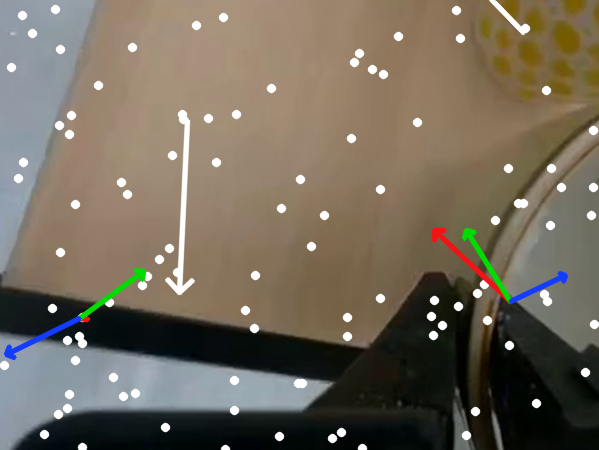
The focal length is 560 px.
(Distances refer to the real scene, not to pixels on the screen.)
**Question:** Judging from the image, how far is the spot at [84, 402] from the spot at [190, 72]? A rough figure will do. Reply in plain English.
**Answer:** About 20 centimeters, straight-line.

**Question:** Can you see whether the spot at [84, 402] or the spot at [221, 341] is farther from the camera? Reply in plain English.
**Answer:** The farther one is the spot at [84, 402].

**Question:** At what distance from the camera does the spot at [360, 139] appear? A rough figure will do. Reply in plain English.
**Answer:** Roughly 21 centimeters from the viewpoint.

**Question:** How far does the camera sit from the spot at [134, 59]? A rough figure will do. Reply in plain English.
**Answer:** Maybe 19 centimeters.

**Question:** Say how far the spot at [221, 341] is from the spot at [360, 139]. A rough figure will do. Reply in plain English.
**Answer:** Roughly 9 centimeters in a straight line.

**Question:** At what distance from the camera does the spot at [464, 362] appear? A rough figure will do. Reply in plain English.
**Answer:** It's about 8 centimeters away.

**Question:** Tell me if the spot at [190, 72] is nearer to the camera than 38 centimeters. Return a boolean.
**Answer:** True

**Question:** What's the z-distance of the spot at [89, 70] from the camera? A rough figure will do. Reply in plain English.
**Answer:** About 18 centimeters.

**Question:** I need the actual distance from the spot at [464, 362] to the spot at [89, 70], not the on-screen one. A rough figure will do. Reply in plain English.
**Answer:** 15 centimeters

